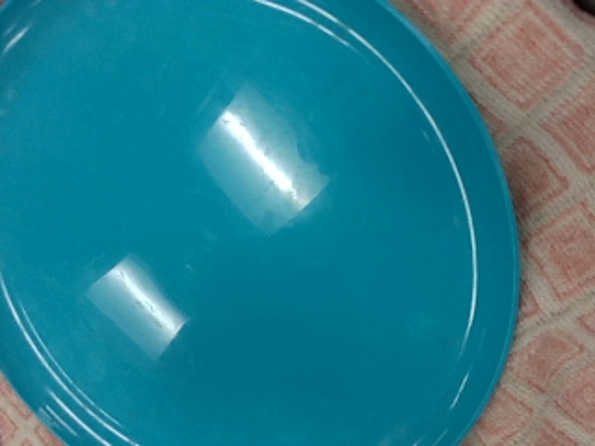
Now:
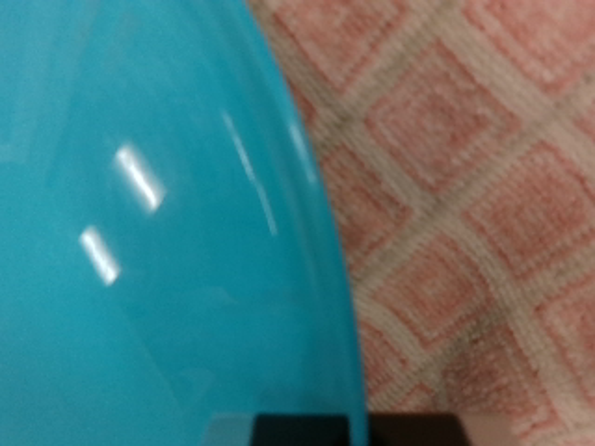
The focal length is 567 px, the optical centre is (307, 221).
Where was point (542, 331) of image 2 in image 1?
[527, 255]
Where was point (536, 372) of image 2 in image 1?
[524, 281]
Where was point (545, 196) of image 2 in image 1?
[525, 170]
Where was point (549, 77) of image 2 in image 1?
[523, 98]
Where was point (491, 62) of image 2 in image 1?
[488, 90]
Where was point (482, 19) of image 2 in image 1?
[481, 65]
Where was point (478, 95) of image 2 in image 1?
[480, 110]
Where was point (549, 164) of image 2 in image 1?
[526, 150]
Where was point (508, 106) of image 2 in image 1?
[499, 116]
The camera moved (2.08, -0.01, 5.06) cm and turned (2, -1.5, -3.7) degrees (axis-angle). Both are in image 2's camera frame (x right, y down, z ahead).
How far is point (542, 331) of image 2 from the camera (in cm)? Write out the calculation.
Same point in image 1: (527, 255)
Lens distortion: small
Corrected for the turn = (527, 255) rotated by (-2, 1.5, 3.7) degrees = (542, 290)
Disparity in y = 290 - 331 = -41 px
Pixels from centre = 290 - 221 = 69 px
Depth = (focal length · move down - pixels from centre · move ahead) / disparity = (567 · (-0.01) - 69 · 5.06) / (-41) = (-5.67 - 349.14) / (-41) = -354.81 / (-41) = 8.7 cm
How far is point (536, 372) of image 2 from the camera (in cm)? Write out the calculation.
Same point in image 1: (524, 281)
Lens distortion: small
Corrected for the turn = (524, 281) rotated by (-2, 1.5, 3.7) degrees = (537, 316)
Disparity in y = 316 - 372 = -56 px
Pixels from centre = 316 - 221 = 95 px
Depth = (focal length · move down - pixels from centre · move ahead) / disparity = (567 · (-0.01) - 95 · 5.06) / (-56) = (-5.67 - 480.7) / (-56) = -486.37 / (-56) = 8.7 cm
